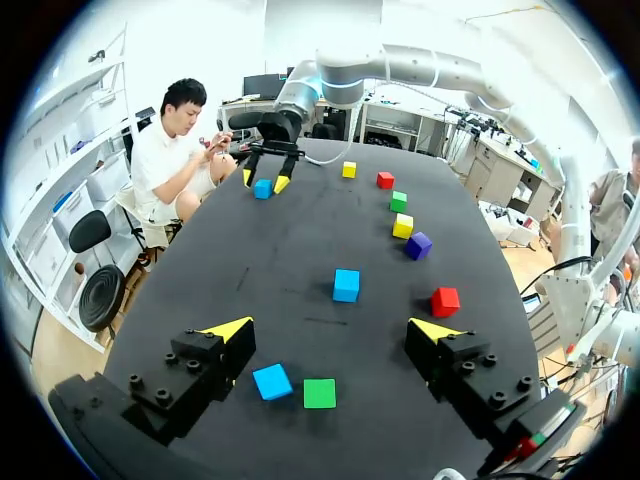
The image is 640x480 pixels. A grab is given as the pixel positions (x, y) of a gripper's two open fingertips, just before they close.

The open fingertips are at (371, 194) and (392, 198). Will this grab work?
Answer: No

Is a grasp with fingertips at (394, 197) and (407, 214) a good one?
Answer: Yes

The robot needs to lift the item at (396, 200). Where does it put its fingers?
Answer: [[385, 202], [408, 208]]

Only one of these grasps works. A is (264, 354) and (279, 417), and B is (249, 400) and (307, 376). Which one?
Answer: A

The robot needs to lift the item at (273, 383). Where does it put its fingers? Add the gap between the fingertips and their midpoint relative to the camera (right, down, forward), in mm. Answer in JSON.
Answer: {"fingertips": [[269, 362], [285, 406]], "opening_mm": 54, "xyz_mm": [-56, 148, 183]}

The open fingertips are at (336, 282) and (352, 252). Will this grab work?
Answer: No

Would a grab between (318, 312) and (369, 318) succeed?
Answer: No

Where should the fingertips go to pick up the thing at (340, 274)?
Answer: [[325, 287], [363, 291]]

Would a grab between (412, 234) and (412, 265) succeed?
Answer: No

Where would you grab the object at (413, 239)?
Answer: [[405, 261], [434, 248]]

